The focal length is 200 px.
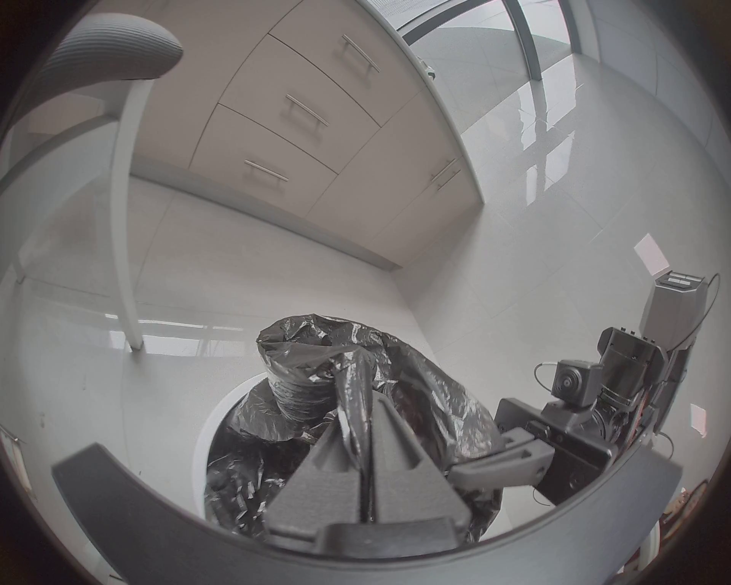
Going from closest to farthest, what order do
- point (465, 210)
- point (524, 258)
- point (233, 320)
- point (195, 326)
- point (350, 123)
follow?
point (195, 326) → point (233, 320) → point (350, 123) → point (524, 258) → point (465, 210)

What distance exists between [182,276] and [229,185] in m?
0.346

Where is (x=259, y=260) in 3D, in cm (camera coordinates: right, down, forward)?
(-34.5, -11.0, 60.0)

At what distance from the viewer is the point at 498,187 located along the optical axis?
37.34 inches

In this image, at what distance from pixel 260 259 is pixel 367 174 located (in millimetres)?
498

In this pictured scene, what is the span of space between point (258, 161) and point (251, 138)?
78mm

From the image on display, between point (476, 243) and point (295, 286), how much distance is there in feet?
3.263

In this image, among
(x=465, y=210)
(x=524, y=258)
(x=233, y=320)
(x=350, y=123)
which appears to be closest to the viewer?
(x=233, y=320)

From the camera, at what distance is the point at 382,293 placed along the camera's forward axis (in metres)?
1.126

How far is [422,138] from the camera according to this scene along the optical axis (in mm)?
607

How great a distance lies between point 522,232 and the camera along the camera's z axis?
85.3cm

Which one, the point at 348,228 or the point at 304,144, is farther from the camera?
the point at 348,228

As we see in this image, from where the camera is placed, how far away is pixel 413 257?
1276 mm

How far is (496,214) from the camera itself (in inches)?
37.60

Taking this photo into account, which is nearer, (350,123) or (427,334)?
(350,123)

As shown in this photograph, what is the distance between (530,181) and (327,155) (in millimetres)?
1126

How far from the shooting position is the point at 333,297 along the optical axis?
77.8 centimetres

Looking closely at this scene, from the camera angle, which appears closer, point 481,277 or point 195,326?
point 195,326

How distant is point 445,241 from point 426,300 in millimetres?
388

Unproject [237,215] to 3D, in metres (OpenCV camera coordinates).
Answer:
(-0.477, -0.295, 0.640)

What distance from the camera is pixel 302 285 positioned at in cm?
68.3

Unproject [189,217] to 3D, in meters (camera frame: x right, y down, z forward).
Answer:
(-0.550, -0.241, 0.470)

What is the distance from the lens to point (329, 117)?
1.517 feet
